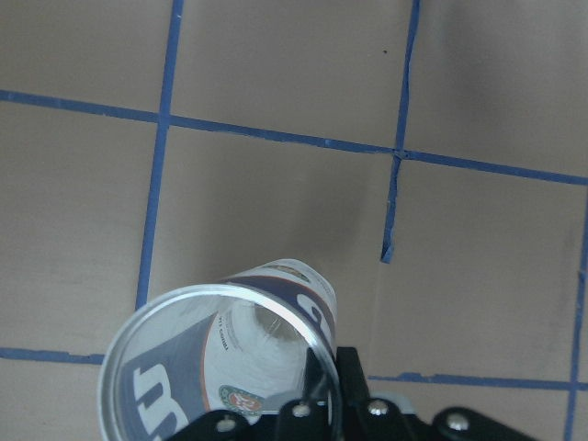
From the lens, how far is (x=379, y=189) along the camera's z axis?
45.5cm

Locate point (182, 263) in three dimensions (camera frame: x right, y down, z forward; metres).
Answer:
(-0.115, 0.043, 0.423)

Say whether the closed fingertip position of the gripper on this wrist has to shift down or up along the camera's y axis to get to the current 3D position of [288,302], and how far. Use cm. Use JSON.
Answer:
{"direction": "up", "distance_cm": 2.7}

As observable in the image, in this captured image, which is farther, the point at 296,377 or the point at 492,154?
the point at 492,154

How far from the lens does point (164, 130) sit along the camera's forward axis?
0.420 metres

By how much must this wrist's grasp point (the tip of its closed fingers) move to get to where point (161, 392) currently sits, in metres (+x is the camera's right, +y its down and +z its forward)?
(-0.071, 0.017, 0.024)

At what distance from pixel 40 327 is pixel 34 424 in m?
0.093

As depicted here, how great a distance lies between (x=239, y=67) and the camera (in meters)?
0.431

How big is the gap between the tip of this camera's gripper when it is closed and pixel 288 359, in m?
0.086

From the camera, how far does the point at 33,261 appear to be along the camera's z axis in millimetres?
402

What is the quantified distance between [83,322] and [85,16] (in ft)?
0.965

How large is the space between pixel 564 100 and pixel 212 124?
0.401 m

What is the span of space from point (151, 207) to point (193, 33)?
0.178 metres

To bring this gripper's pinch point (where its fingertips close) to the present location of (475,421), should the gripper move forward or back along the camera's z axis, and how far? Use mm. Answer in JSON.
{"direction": "back", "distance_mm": 56}

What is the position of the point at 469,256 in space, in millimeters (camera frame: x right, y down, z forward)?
(191, 41, 472)

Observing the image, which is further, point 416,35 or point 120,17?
point 416,35

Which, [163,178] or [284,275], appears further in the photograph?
[163,178]

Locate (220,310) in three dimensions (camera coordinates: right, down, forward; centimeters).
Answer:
(-3.9, 4.6, 21.6)

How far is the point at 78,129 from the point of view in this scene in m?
0.408

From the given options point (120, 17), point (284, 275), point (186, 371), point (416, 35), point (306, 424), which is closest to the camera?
point (306, 424)

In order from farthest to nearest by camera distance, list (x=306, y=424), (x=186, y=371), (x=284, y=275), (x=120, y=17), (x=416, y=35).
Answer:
(x=416, y=35), (x=120, y=17), (x=284, y=275), (x=186, y=371), (x=306, y=424)

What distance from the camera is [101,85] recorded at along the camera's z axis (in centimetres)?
41.1

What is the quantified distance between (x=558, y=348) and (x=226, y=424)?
50.9cm

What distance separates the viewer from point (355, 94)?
45.1 cm

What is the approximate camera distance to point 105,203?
412mm

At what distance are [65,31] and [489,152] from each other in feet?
1.490

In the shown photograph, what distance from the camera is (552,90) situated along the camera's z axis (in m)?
0.487
